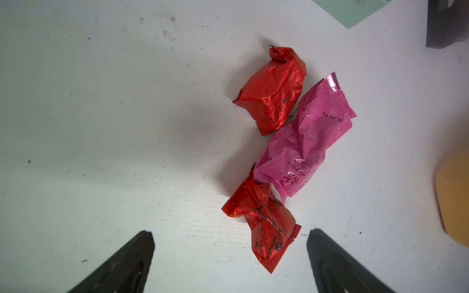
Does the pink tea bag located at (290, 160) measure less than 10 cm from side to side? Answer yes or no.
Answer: Yes.
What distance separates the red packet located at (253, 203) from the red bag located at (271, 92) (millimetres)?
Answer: My estimate is 95 mm.
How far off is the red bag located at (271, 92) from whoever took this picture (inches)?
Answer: 5.9 in from the camera.
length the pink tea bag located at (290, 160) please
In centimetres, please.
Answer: 11.3 cm end to end.
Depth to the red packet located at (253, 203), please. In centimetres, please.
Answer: Around 14.5 cm.
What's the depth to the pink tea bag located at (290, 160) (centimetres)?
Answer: 14.9 cm, roughly.
